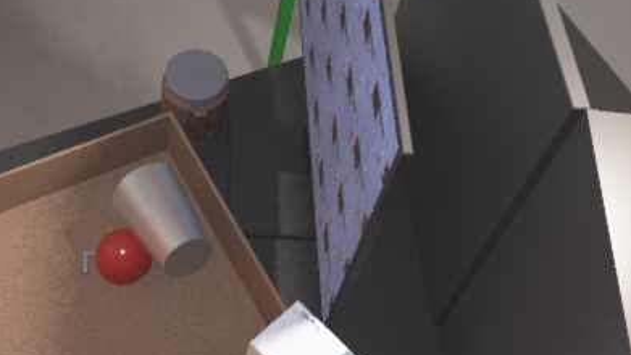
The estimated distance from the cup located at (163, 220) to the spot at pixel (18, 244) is 7.9 in.
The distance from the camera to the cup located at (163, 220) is 38.7 in.
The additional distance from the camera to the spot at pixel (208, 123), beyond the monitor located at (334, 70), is 7.4 in.
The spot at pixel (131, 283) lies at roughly 41.1 in from the camera.
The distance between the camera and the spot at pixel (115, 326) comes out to 40.9 in.
